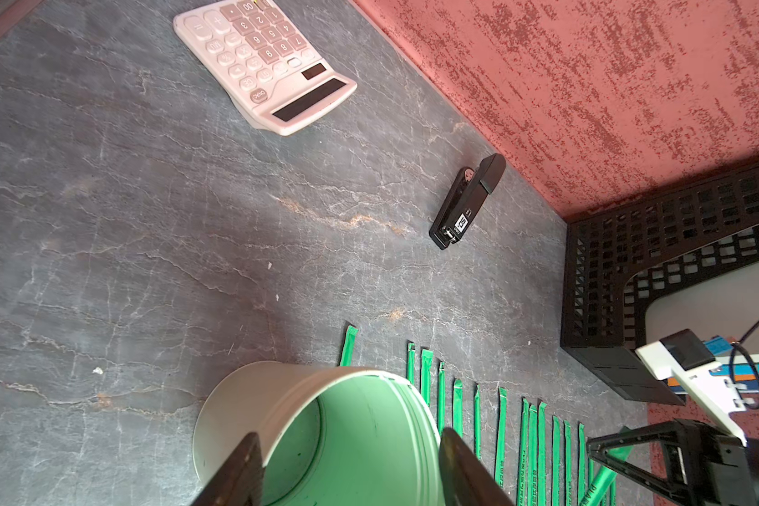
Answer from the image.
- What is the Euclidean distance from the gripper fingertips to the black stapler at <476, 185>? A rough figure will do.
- 0.39 m.
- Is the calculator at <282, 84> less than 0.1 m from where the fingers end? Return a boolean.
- False
